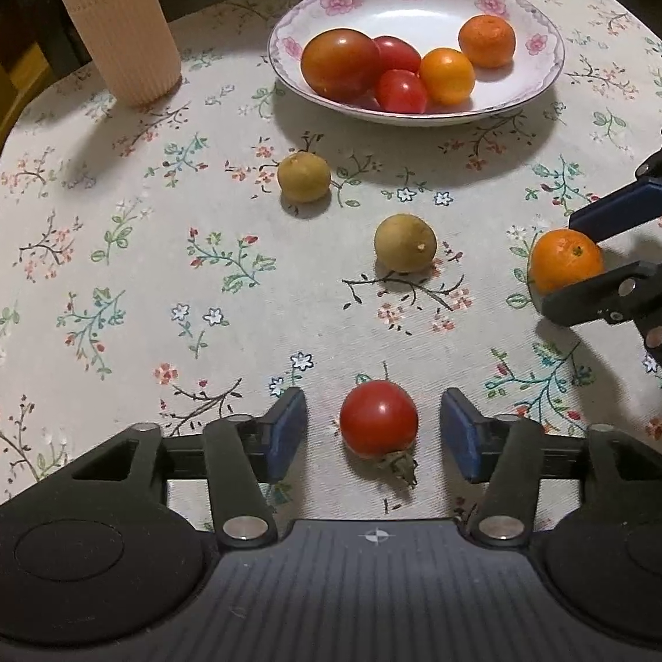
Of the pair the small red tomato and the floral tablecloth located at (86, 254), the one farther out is the floral tablecloth.
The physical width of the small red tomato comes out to 2.8 cm.
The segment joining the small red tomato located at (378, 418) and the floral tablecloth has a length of 18.9 cm.
